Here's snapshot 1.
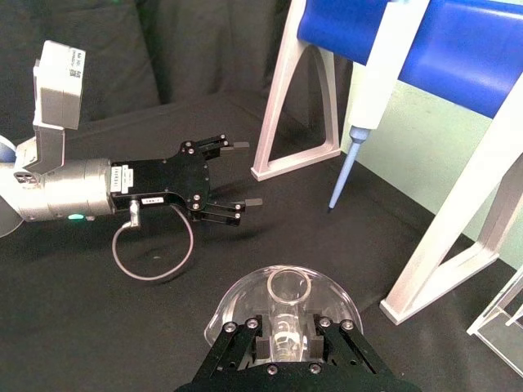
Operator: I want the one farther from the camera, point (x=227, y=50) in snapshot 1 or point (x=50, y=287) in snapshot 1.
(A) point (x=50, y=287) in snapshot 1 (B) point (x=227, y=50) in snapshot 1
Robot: (B) point (x=227, y=50) in snapshot 1
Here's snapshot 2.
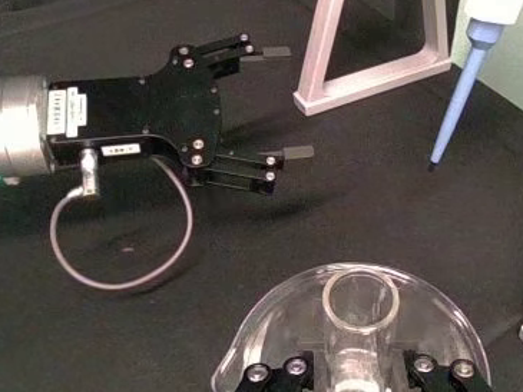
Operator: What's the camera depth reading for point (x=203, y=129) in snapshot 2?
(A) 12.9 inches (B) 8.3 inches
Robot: (A) 12.9 inches
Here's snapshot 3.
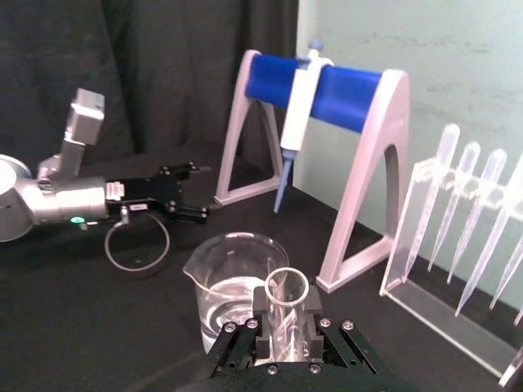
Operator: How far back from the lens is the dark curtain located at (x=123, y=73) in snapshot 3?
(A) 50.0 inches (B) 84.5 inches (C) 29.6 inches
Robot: (C) 29.6 inches
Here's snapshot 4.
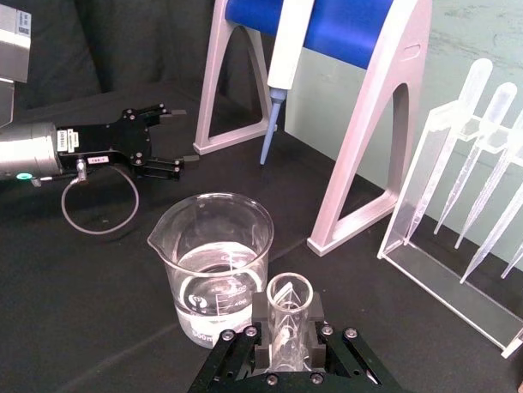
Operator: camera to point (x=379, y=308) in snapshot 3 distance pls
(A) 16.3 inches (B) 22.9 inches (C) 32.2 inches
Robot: (A) 16.3 inches
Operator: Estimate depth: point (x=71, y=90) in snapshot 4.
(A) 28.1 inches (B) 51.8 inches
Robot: (A) 28.1 inches
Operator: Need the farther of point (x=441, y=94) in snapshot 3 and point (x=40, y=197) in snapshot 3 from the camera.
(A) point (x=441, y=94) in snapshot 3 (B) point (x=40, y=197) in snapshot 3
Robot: (A) point (x=441, y=94) in snapshot 3
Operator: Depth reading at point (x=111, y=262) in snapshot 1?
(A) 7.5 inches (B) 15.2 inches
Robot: (B) 15.2 inches
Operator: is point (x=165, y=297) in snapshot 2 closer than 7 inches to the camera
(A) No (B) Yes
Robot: (A) No
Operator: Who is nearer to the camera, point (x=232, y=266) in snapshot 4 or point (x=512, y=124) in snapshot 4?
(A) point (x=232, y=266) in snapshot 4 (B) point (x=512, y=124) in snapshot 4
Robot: (A) point (x=232, y=266) in snapshot 4
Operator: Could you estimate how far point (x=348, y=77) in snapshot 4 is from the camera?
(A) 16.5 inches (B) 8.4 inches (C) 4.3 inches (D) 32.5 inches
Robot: (D) 32.5 inches
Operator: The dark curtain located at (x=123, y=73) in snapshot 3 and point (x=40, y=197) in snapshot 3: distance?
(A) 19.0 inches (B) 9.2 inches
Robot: (A) 19.0 inches
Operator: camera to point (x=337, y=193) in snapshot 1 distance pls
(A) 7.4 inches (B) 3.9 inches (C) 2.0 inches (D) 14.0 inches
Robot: (D) 14.0 inches
